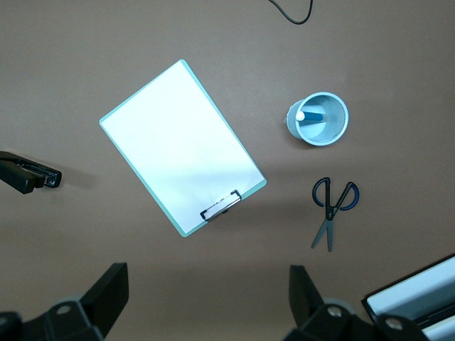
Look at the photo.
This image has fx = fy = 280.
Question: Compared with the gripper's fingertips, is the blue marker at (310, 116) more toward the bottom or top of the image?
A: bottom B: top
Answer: B

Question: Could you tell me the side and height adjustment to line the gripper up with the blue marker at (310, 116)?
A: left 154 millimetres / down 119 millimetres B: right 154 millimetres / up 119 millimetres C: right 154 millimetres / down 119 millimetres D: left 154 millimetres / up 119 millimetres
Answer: B

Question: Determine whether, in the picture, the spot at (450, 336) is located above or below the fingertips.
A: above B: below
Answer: B

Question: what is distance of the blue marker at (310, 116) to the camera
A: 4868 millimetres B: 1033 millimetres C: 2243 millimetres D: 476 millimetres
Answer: D

